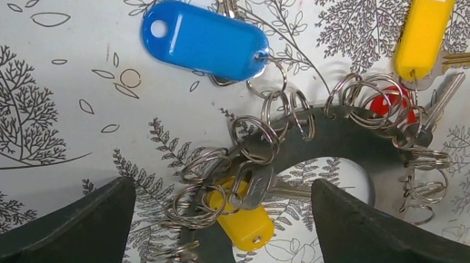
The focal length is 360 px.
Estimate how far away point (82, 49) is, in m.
0.122
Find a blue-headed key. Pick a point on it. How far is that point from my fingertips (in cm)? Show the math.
Where the fingertips would meet: at (221, 186), depth ≈ 14.9 cm
Blue-headed key: at (184, 35), depth ≈ 12.6 cm
Forward = object depth - fingertip depth = 12.6 - 14.9 = -2.3 cm
Right of the fingertips ≈ -1.3 cm
Down from the fingertips ≈ -5.6 cm
Total distance = √(forward² + right² + down²) = √((-2.3)² + (-1.3)² + (-5.6)²) = 6.2 cm
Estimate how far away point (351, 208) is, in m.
0.106
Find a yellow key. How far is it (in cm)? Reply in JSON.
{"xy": [433, 4], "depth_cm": 15.6}
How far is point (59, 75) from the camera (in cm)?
12.3
